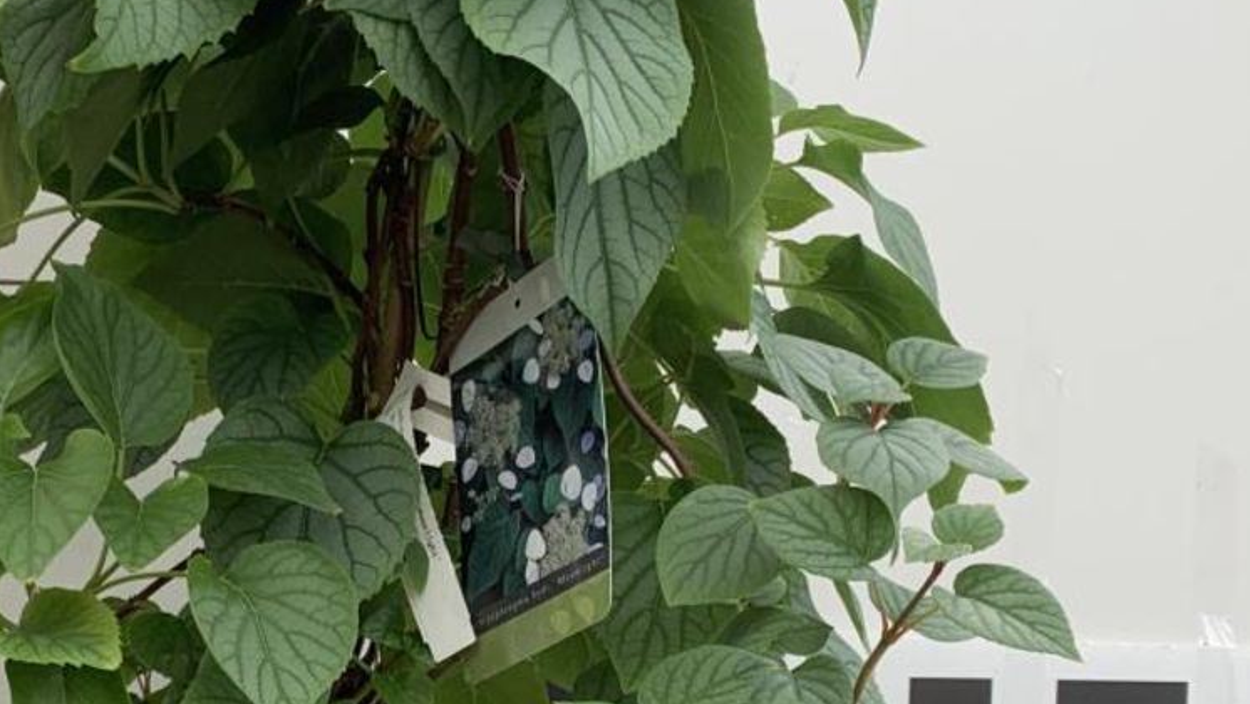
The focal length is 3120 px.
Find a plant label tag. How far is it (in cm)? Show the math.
Position in the image: (530, 473)
Endpoints: (518, 666), (533, 267)
Span in the image = sqrt((533 - 518)^2 + (666 - 267)^2) = 399 px
True span ≈ 18.5 cm
Distance from the camera = focal length * true span / span in the image = 3120 * 18.5 / 399 = 144.7 cm
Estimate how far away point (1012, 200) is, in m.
2.07
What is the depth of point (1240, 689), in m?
2.10
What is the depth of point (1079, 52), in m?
2.06
